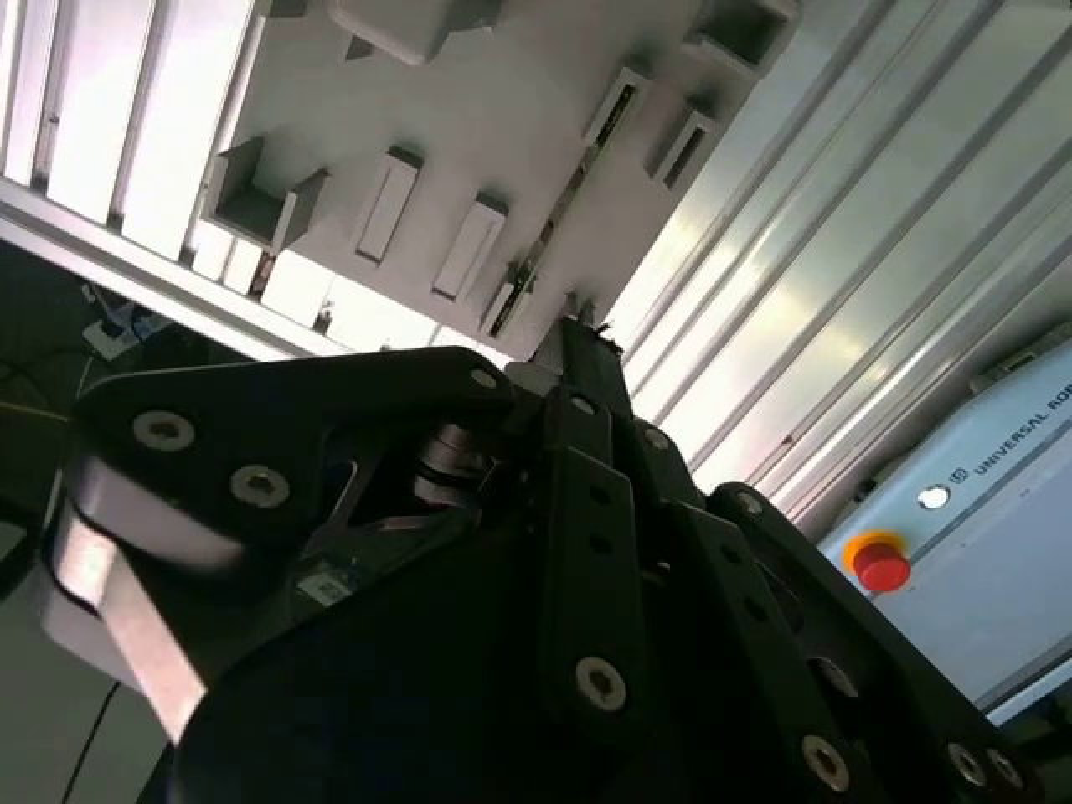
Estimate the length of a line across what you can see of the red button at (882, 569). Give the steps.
Actual size ≈ 2.9 cm
Endpoints: (861, 548), (899, 586)
Apparent size = √((899 - 861)² + (586 - 548)²) = 54 px
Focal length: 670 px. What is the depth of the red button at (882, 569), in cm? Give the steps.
Depth = focal length · actual size / apparent size = 670 · 2.9 / 54 = 36.0 cm
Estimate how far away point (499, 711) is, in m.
0.064
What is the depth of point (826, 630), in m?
0.101
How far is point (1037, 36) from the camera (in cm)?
28.7
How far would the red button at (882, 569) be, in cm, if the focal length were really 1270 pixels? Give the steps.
Depth = focal length · actual size / apparent size = 1270 · 2.9 / 54 = 68.2 cm
